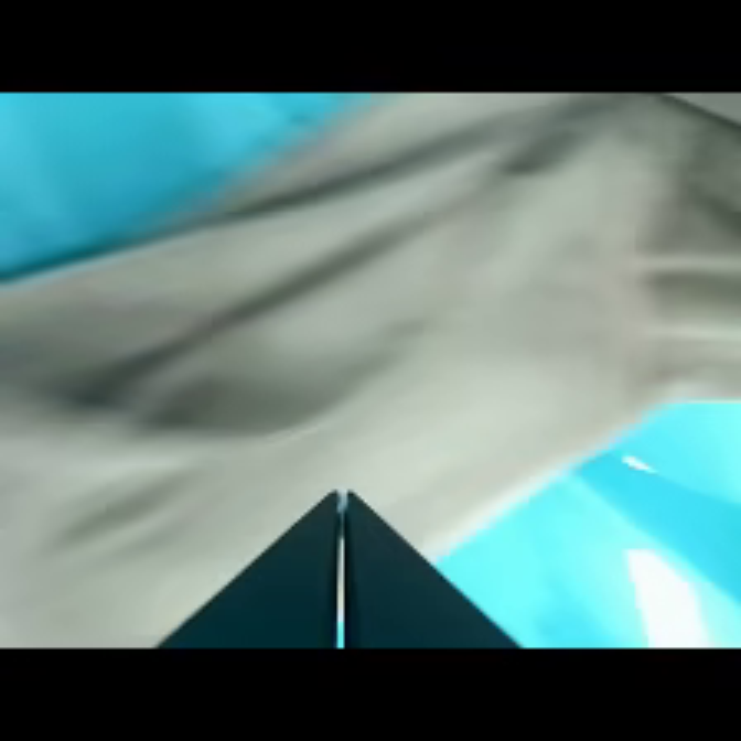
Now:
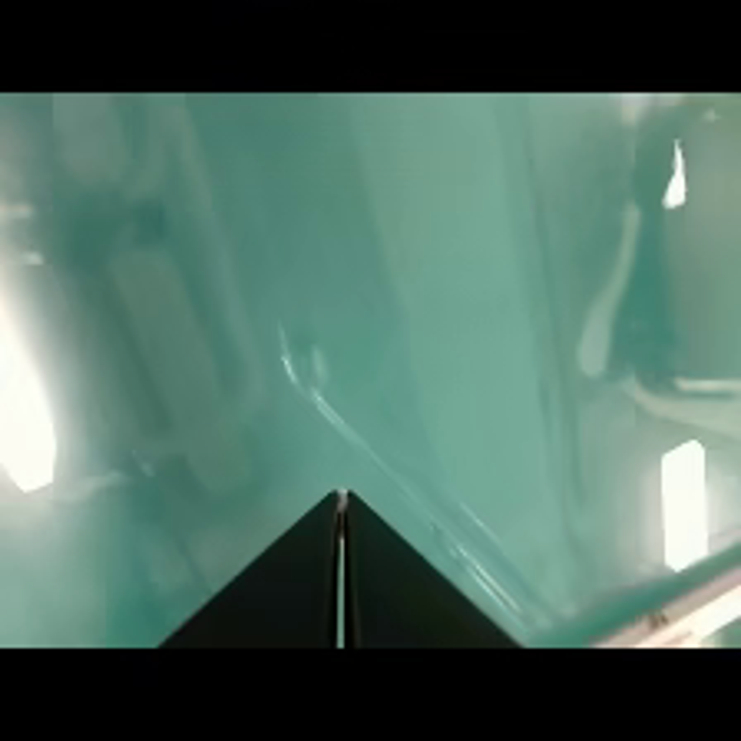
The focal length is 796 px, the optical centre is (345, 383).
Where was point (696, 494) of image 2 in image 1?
out of view
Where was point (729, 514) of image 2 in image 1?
out of view
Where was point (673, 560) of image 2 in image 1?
out of view
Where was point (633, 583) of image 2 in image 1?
out of view
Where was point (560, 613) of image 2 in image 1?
out of view
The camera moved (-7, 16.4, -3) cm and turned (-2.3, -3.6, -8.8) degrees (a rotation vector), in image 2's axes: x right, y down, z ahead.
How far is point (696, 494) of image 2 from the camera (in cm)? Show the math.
Match in image 1: out of view, so can't triangulate
Estimated depth ≈ 47.6 cm
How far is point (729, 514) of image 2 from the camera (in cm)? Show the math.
Match in image 1: out of view, so can't triangulate
Estimated depth ≈ 49.3 cm
